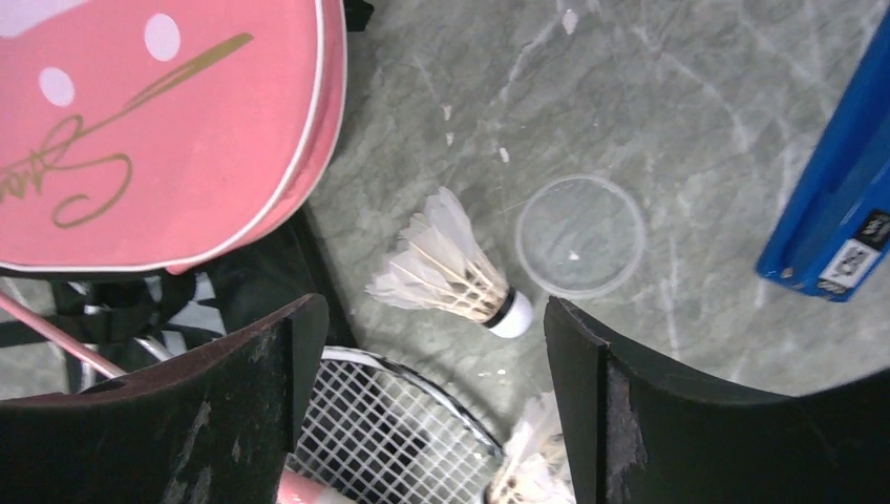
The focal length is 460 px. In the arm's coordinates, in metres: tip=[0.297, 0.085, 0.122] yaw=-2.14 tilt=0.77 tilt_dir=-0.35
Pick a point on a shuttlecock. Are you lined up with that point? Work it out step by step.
Shuttlecock: at (451, 268)
Where the gripper would land if lowered vertically: (475, 269)
Gap right in the image: about -0.010 m
Gap up in the image: about 0.002 m
Image right, in the arm's axes = (cos(yaw), sin(yaw)) = (cos(-2.14), sin(-2.14)) = (-0.539, -0.842)
Image up, in the arm's axes = (-sin(yaw), cos(yaw)) = (0.842, -0.539)
Move = gap right * image right + gap up * image up = -0.010 * (-0.539, -0.842) + 0.002 * (0.842, -0.539) = (0.007, 0.007) m
New position = tip + move = (0.297, 0.085) + (0.007, 0.007) = (0.304, 0.092) m
Distance to move = sqrt(0.007^2 + 0.007^2) = 0.010 m
Lined up (within 0.02 m)? 0.010 < 0.02, so yes
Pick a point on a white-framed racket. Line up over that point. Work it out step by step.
White-framed racket: at (389, 421)
Where the gripper would land if lowered vertically: (475, 269)
Gap right in the image: about -0.057 m
Gap up in the image: about -0.100 m
Image right, in the arm's axes = (cos(yaw), sin(yaw)) = (cos(-2.14), sin(-2.14)) = (-0.539, -0.842)
Image up, in the arm's axes = (-sin(yaw), cos(yaw)) = (0.842, -0.539)
Move = gap right * image right + gap up * image up = -0.057 * (-0.539, -0.842) + (-0.100) * (0.842, -0.539) = (-0.053, 0.102) m
New position = tip + move = (0.297, 0.085) + (-0.053, 0.102) = (0.244, 0.187) m
Distance to move = sqrt((-0.053)^2 + 0.102^2) = 0.115 m
Lined up before moving (within 0.02 m)? 0.115 >= 0.02, so no
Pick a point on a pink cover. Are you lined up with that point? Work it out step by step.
Pink cover: at (159, 126)
Where the gripper would land if lowered vertically: (475, 269)
Gap right in the image: about -0.151 m
Gap up in the image: about 0.069 m
Image right, in the arm's axes = (cos(yaw), sin(yaw)) = (cos(-2.14), sin(-2.14)) = (-0.539, -0.842)
Image up, in the arm's axes = (-sin(yaw), cos(yaw)) = (0.842, -0.539)
Move = gap right * image right + gap up * image up = -0.151 * (-0.539, -0.842) + 0.069 * (0.842, -0.539) = (0.139, 0.090) m
New position = tip + move = (0.297, 0.085) + (0.139, 0.090) = (0.436, 0.175) m
Distance to move = sqrt(0.139^2 + 0.090^2) = 0.166 m
Lined up (within 0.02 m)? 0.166 >= 0.02, so no
